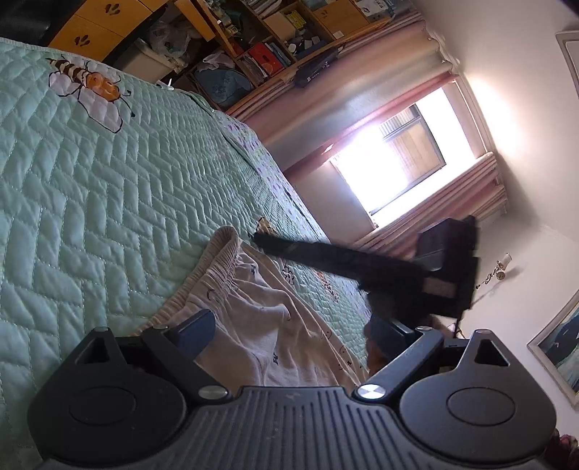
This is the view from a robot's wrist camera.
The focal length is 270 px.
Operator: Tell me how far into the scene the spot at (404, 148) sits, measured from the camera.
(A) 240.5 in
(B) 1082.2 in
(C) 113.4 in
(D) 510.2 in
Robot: (C) 113.4 in
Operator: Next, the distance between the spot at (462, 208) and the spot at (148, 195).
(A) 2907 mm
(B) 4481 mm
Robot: (A) 2907 mm
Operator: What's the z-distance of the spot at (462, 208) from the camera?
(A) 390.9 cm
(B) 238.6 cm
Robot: (B) 238.6 cm
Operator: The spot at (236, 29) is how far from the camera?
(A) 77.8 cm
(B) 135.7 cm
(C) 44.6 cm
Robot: (B) 135.7 cm
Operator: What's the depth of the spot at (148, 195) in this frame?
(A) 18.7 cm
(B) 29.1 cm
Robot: (A) 18.7 cm
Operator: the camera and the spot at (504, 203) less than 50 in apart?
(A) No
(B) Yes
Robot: (A) No
